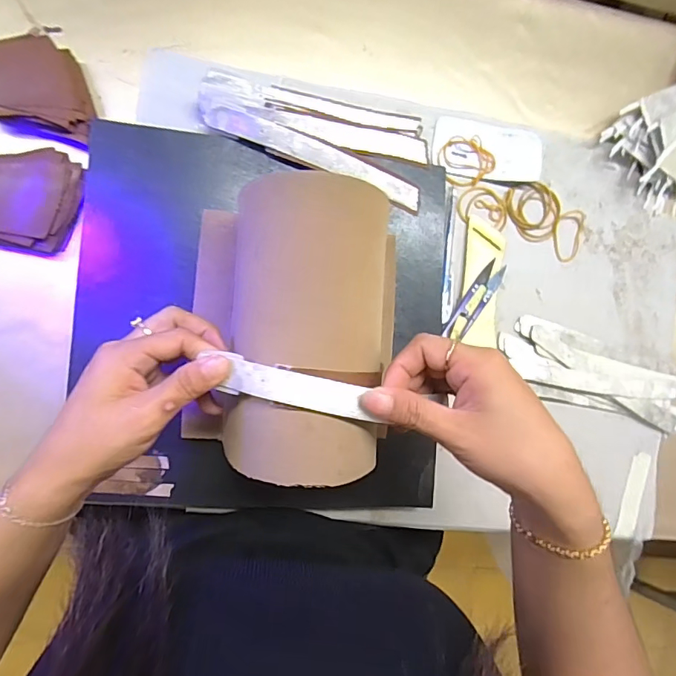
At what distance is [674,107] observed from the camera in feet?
1.430

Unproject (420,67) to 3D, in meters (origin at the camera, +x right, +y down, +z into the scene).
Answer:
(0.078, -0.256, 0.438)

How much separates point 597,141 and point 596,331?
18.7 centimetres

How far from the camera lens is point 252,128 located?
14.84 inches

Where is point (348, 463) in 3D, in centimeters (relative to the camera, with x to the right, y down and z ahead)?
(0.6, 7.5, 27.7)

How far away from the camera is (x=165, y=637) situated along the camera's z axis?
7.78 inches

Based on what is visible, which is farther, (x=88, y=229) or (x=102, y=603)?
(x=88, y=229)

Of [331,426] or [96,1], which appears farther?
[96,1]

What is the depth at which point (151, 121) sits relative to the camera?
397mm

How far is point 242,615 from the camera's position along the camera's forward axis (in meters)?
0.218

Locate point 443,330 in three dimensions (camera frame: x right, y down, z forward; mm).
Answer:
(96, -6, 423)

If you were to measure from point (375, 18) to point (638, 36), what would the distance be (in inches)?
10.76

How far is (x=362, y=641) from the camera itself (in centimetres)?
21.4

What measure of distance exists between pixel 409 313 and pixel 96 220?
26.9 cm

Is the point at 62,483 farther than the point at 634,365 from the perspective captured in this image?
No

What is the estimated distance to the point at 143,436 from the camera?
0.851 feet

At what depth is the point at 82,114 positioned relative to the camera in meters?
0.374

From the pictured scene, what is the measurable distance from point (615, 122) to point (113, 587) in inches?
21.54

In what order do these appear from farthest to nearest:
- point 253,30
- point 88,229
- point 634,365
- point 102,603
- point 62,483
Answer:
1. point 634,365
2. point 253,30
3. point 88,229
4. point 62,483
5. point 102,603

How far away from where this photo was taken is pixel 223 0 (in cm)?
41.1

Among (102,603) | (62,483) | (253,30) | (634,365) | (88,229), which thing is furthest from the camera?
(634,365)

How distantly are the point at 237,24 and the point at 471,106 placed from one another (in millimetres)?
227

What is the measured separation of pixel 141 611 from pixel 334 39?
0.461 meters
